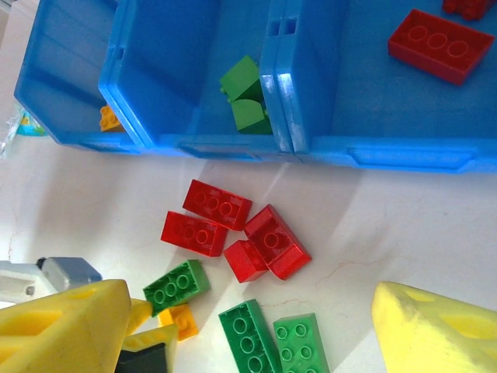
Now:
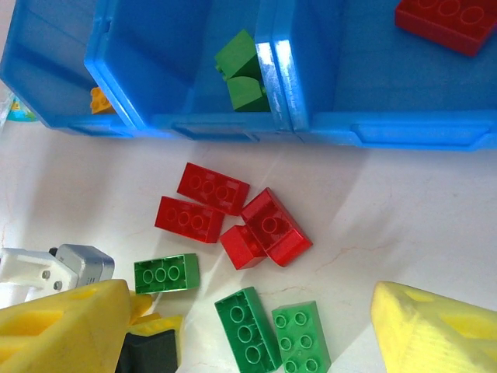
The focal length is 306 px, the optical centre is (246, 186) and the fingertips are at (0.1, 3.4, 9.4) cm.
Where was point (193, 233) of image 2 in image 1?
[198, 247]
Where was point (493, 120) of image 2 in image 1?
[477, 148]
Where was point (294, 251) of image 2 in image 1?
[295, 265]
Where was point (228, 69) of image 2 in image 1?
[232, 92]
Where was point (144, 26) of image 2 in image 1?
[154, 52]
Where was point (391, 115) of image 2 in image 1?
[385, 140]
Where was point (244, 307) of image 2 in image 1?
[246, 318]
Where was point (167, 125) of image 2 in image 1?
[174, 144]
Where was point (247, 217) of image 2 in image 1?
[249, 233]
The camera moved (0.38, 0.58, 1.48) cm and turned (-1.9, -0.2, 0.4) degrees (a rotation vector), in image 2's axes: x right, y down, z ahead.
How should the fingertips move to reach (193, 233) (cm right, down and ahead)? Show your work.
Match in image 1: (198, 247)
Lens distortion: small
Without the rotation = (198, 247) rotated by (1.9, 0.2, -0.4) degrees = (200, 237)
Shift in x = 200 - 193 = 7 px, too small to triangulate
Depth by eye ≈ 28.2 cm
Right of the camera = (x - centre x) × depth / focal length = (193 - 246) × 28.2 / 306 = -4.9 cm
Down from the camera = (y - centre y) × depth / focal length = (233 - 186) × 28.2 / 306 = 4.3 cm
Offset = (right, down, depth) - fingertips = (-4.9, 4.3, 28.2) - (0.1, 3.4, 9.4) = (-5.0, 0.9, 18.8) cm
Would the fingertips close on that exact spot? no
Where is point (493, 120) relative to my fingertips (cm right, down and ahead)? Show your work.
Match in image 1: (477, 148)
Lens distortion: small
Without the rotation = (477, 148) rotated by (1.9, 0.2, -0.4) degrees = (479, 136)
Shift in y = 136 - 120 = 16 px
Pixels from centre = 136 - 186 = -50 px
Depth = (focal length × move down - pixels from centre × move ahead) / shift = (306 × 0.58 - (-50) × 1.48) / 16 = (177.48 - (-74)) / 16 = 251.48 / 16 = 15.7 cm
Right of the camera = (x - centre x) × depth / focal length = (493 - 246) × 15.7 / 306 = 12.7 cm
Down from the camera = (y - centre y) × depth / focal length = (120 - 186) × 15.7 / 306 = -3.4 cm
Offset = (right, down, depth) - fingertips = (12.7, -3.4, 15.7) - (0.1, 3.4, 9.4) = (12.6, -6.8, 6.3) cm
Would the fingertips close on that exact spot? no
